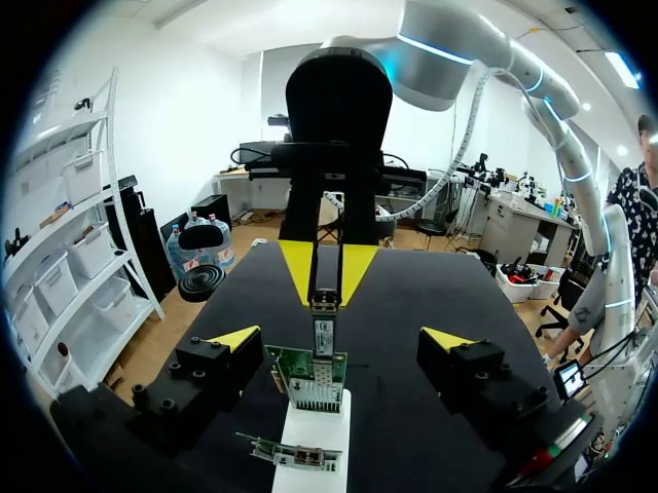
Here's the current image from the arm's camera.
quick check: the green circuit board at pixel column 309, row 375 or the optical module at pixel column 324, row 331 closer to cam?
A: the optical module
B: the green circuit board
A
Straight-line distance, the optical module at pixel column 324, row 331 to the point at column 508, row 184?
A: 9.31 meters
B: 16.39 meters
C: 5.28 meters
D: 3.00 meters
D
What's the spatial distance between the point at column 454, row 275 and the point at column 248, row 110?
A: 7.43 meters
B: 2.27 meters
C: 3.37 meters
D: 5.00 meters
C
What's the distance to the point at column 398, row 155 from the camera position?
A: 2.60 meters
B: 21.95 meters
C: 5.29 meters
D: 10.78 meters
A
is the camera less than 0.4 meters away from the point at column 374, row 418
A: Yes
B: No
A
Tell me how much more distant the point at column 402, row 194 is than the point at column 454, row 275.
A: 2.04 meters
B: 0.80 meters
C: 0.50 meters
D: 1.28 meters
A
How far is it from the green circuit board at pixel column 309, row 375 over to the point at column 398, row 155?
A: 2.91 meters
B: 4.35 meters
A
